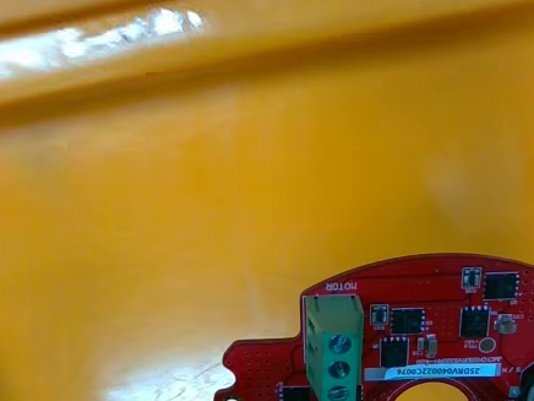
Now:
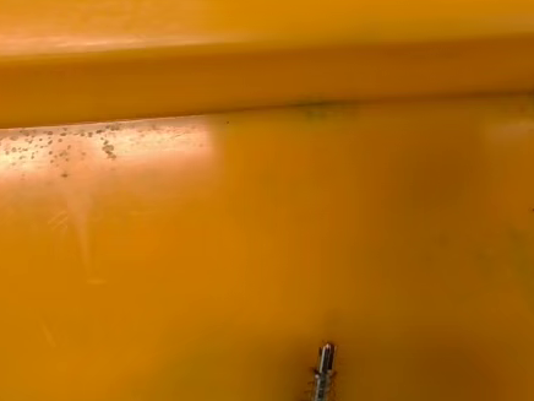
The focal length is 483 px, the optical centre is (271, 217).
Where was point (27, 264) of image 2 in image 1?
out of view
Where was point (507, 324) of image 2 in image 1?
out of view
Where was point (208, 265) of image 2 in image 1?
out of view
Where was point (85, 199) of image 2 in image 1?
out of view
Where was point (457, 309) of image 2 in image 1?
out of view
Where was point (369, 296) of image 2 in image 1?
out of view
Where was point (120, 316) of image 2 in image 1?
out of view
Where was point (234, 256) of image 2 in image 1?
out of view
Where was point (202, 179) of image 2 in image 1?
out of view
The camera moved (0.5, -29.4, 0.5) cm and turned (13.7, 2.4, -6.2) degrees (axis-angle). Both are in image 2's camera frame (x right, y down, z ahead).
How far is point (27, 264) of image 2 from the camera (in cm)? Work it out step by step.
Match in image 1: out of view, so can't triangulate
Estimated depth ≈ 15.1 cm
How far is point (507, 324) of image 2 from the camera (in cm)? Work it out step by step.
Match in image 1: out of view, so can't triangulate
Estimated depth ≈ 16.0 cm
